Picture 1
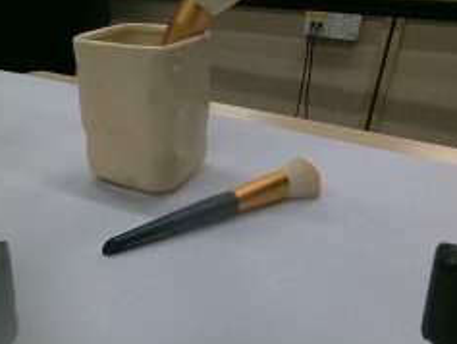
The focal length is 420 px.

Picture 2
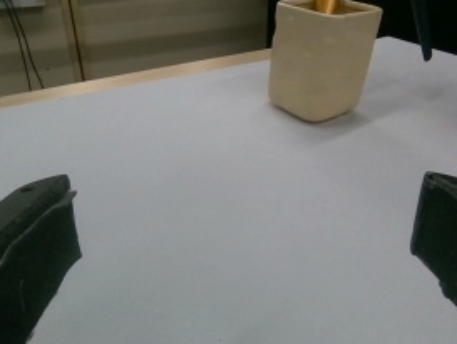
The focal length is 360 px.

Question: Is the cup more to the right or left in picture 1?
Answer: Left.

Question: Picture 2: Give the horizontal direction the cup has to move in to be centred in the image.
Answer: Left.

